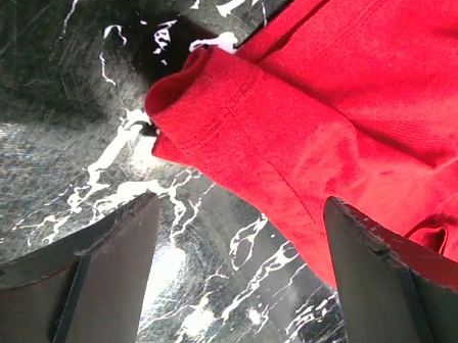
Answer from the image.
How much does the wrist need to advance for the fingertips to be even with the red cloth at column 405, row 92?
Approximately 7.9 cm
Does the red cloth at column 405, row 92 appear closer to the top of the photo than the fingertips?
Yes
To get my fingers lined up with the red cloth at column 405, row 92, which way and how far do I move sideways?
8.5 cm right
